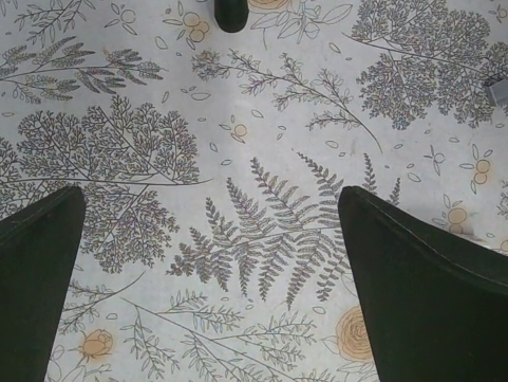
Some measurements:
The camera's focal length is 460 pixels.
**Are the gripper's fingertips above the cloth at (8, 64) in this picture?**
no

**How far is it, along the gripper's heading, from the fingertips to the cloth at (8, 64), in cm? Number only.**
11.7

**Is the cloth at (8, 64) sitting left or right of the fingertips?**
left

